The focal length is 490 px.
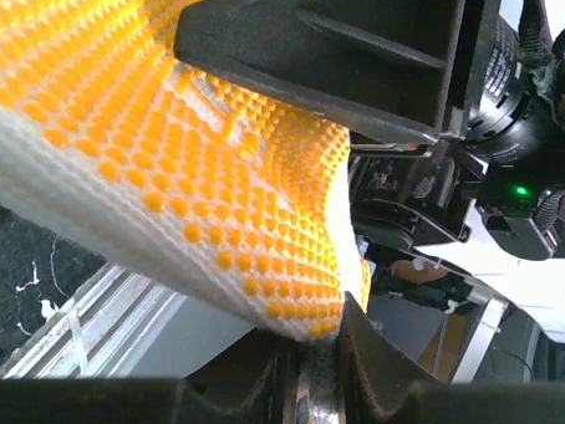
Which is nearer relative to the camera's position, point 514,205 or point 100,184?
point 100,184

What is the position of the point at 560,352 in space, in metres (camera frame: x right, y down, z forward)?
(0.269, 0.136, 0.444)

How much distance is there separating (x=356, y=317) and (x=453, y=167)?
0.872 ft

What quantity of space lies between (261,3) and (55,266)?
12.2 cm

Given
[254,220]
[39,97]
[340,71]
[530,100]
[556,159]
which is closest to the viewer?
[39,97]

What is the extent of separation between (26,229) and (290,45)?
103mm

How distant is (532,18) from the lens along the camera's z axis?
21.7 centimetres

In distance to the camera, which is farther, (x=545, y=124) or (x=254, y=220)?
(x=545, y=124)

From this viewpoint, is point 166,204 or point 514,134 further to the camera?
point 514,134

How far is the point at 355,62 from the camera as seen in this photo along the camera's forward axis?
0.143 m

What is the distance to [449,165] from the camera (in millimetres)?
347

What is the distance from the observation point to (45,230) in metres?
0.172

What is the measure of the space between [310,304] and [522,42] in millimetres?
175

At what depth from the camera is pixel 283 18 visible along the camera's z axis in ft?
0.423

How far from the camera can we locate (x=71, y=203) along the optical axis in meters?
0.081

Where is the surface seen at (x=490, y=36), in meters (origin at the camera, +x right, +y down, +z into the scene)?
(0.072, -0.061, 0.165)

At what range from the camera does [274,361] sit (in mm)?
86

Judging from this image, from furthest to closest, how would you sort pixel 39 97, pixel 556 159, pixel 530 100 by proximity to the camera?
pixel 556 159 > pixel 530 100 > pixel 39 97

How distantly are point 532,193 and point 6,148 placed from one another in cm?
24.5

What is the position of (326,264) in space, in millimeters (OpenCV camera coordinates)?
(10, 12, 114)

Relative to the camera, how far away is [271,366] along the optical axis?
8.4 centimetres

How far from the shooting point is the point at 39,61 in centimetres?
8.4
